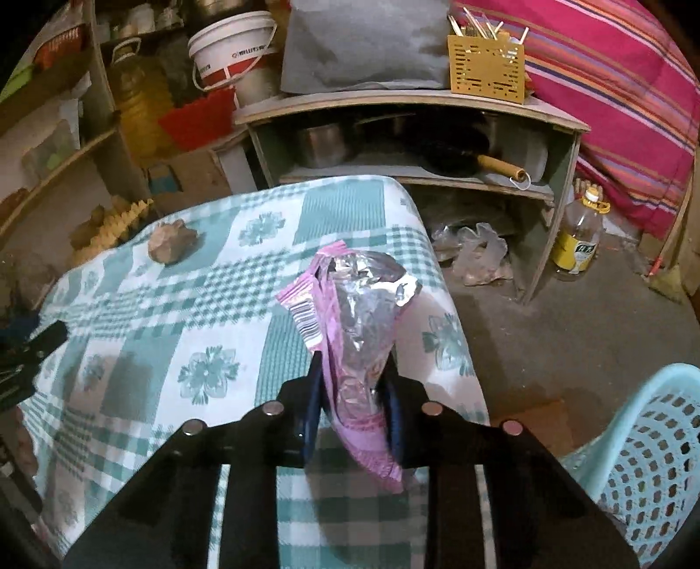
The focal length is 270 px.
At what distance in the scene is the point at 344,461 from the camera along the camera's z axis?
0.345 ft

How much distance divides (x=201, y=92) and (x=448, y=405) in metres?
0.988

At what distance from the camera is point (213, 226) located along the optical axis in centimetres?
27.1

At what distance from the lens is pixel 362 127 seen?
26.43 inches

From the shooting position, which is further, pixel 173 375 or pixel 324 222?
pixel 324 222

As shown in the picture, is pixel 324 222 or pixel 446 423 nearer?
pixel 446 423

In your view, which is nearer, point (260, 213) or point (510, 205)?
point (260, 213)

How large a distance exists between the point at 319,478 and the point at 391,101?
550mm

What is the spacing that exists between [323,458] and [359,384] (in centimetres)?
5.0

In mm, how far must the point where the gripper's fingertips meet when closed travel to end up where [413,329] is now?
40

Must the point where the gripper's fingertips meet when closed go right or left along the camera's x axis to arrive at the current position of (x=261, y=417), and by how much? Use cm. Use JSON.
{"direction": "left", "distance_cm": 2.8}

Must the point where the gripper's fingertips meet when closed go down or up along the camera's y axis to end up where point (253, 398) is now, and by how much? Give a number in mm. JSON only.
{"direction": "down", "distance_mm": 26}

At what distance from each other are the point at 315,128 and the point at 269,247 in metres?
0.527

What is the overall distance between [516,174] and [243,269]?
42.6 centimetres

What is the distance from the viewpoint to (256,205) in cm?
27.5

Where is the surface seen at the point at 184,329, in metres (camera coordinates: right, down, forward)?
(-0.131, 0.033, 0.181)

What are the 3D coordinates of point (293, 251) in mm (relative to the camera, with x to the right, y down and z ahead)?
(-47, -29, 217)

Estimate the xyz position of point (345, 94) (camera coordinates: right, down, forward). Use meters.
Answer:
(-0.011, -0.417, 0.476)

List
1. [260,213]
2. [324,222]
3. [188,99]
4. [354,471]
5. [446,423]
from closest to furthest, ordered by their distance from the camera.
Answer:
[446,423] < [354,471] < [324,222] < [260,213] < [188,99]

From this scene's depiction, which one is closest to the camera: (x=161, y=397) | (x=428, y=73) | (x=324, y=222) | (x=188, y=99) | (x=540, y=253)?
(x=161, y=397)

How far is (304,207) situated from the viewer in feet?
0.842

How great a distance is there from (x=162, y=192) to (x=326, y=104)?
1.671 feet

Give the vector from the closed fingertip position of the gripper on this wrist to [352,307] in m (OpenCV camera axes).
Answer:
(-0.001, -0.029, -0.027)

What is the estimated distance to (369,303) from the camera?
0.338 ft

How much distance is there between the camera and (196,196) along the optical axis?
1.859 ft

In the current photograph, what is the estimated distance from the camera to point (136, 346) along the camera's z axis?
17.5 cm

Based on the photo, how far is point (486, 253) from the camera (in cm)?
69.2
